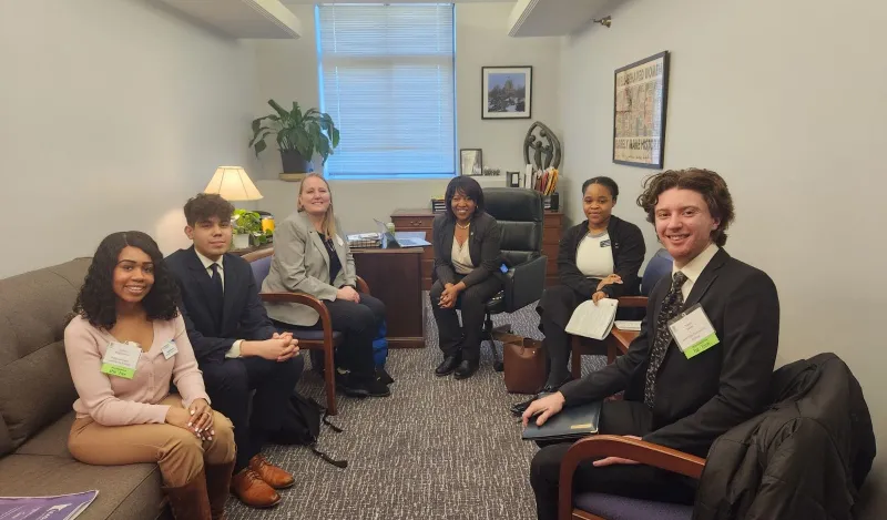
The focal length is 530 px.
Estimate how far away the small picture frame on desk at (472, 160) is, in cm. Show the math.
Edge pixels: (471, 148), (471, 175)
Physical span ≈ 29.0 cm
Apparent span = 175 - 148 = 27 px
Depth = focal length * physical span / apparent span = 530 * 29.0 / 27 = 569.3 cm
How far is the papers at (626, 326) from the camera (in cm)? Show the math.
Edge pixels: (614, 325), (640, 326)
Physical span ≈ 13.3 cm
Apparent span = sqrt((640 - 614)^2 + (326 - 325)^2) = 26 px
Depth = focal length * physical span / apparent span = 530 * 13.3 / 26 = 271.1 cm
